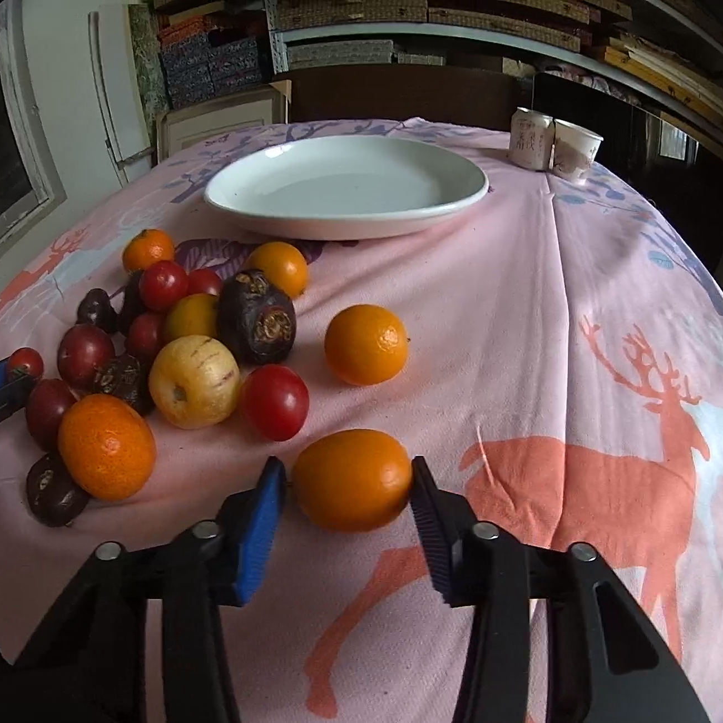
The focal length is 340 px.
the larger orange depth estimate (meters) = 0.104
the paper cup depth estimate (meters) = 0.302
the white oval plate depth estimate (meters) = 0.293
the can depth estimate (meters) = 0.334
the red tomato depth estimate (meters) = 0.129
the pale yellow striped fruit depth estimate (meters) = 0.127
